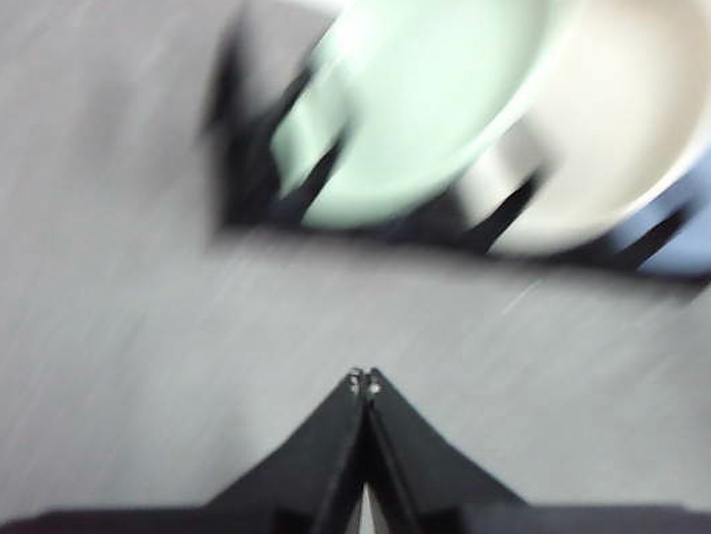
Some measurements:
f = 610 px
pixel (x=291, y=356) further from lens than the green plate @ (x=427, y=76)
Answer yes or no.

No.

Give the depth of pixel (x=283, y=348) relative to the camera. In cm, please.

About 32.5cm.

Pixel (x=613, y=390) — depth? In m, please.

About 0.405m.

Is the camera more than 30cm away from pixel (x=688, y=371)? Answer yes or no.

Yes.

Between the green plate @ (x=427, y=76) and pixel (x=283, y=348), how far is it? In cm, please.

About 18.6cm.

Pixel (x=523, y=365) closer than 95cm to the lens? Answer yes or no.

Yes.

